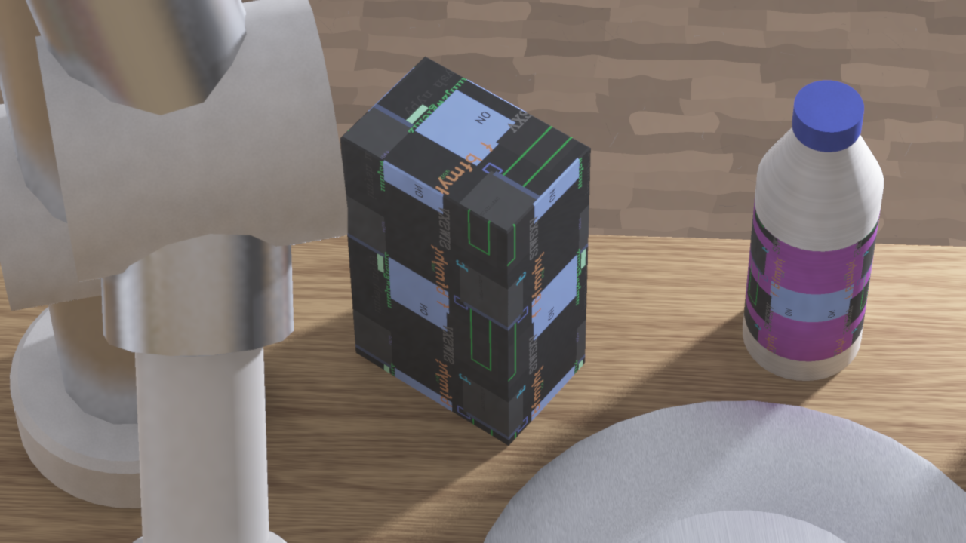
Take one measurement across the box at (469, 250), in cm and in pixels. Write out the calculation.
True size ≈ 10.7 cm
Opposite edges: (348, 247), (587, 254)
Size in the image = √((587 - 348)² + (254 - 247)²) = 239 px
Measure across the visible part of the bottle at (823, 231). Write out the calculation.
True size ≈ 5.5 cm
Opposite edges: (752, 222), (875, 238)
Size in the image = √((875 - 752)² + (238 - 222)²) = 124 px
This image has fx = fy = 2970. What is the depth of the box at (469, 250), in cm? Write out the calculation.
Distance from the camera = focal length × true size / size in the image = 2970 × 10.7 / 239 = 133.0 cm
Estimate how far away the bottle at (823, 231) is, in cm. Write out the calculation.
Distance from the camera = focal length × true size / size in the image = 2970 × 5.5 / 124 = 131.7 cm
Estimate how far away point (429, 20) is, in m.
2.67
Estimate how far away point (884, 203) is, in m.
2.53
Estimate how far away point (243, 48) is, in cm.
100.3
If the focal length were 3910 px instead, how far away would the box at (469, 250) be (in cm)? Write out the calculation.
Distance from the camera = focal length × true size / size in the image = 3910 × 10.7 / 239 = 175.1 cm
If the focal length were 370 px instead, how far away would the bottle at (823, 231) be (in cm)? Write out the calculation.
Distance from the camera = focal length × true size / size in the image = 370 × 5.5 / 124 = 16.4 cm
